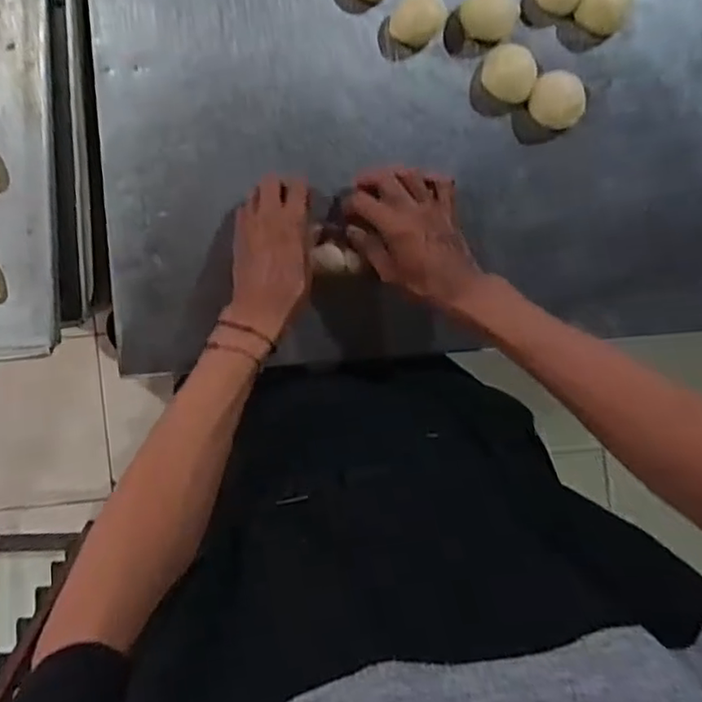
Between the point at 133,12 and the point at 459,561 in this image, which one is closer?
the point at 459,561

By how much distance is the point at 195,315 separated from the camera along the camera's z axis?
600 mm

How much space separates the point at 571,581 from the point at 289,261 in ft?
0.99

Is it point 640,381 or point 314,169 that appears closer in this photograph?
point 640,381

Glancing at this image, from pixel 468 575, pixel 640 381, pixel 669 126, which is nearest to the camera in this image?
pixel 468 575

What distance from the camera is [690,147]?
641 mm

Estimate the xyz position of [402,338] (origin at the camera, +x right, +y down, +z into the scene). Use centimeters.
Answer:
(4.6, -2.2, 63.7)

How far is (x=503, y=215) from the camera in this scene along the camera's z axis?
64.5 cm

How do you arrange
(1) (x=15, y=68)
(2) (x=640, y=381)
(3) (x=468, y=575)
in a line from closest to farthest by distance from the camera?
(3) (x=468, y=575) < (2) (x=640, y=381) < (1) (x=15, y=68)

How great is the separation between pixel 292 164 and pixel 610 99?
330mm

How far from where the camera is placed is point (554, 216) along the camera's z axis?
0.65 metres

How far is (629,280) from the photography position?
0.68m

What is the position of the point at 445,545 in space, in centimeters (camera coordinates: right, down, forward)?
(5.3, 11.5, 42.6)

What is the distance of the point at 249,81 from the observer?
551 millimetres

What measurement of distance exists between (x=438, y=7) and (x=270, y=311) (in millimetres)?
349

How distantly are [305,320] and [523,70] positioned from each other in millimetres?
335

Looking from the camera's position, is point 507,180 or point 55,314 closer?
point 55,314

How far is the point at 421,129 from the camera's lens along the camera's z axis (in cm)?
60.6

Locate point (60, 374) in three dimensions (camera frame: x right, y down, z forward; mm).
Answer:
(-716, 49, 1396)

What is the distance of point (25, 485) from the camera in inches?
56.86

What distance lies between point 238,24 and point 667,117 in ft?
1.46

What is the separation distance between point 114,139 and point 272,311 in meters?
0.25

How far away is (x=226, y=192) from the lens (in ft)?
1.88
